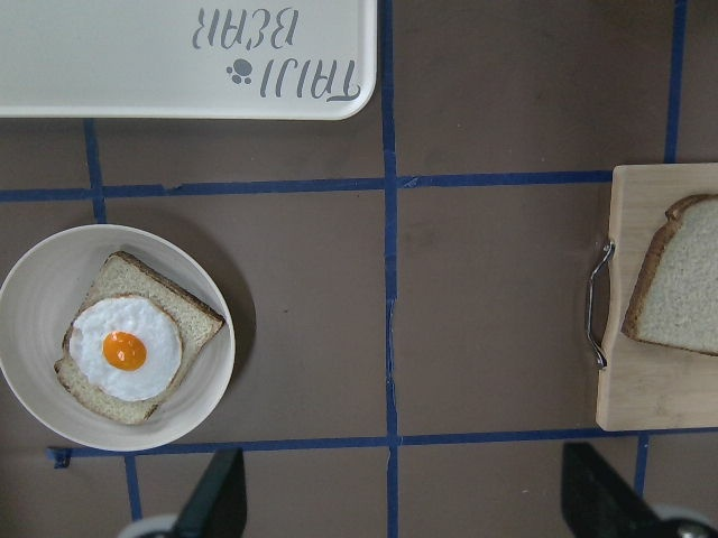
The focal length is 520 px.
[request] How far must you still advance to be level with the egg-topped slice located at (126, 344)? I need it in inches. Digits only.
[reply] 10.4
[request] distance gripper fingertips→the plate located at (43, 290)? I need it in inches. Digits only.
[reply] 15.6
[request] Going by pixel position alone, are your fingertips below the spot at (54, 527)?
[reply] no
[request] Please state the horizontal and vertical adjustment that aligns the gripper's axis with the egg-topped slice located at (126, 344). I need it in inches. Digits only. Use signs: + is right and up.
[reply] -8.1, -1.3
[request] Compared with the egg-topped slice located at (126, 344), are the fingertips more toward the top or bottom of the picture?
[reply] bottom
